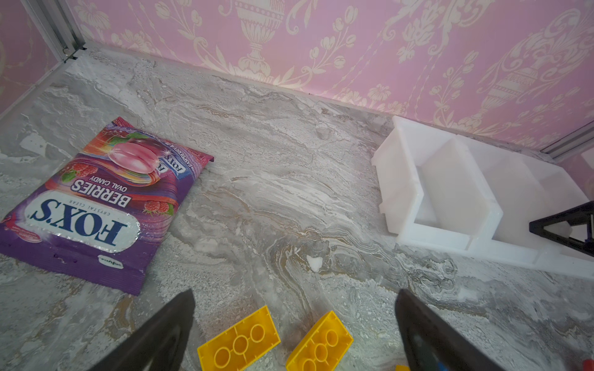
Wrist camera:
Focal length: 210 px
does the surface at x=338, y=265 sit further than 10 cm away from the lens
Yes
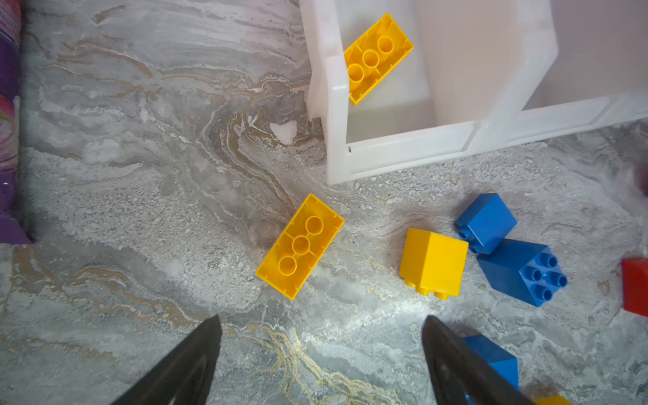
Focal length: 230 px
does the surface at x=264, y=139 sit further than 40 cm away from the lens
No
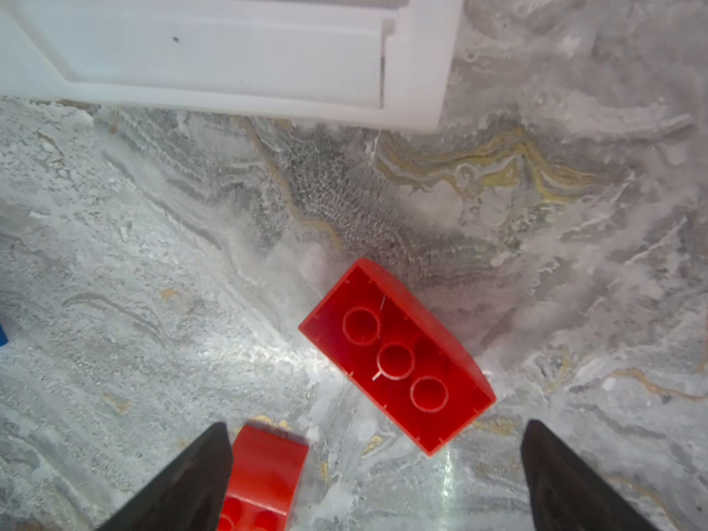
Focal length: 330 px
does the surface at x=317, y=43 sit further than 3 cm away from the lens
Yes
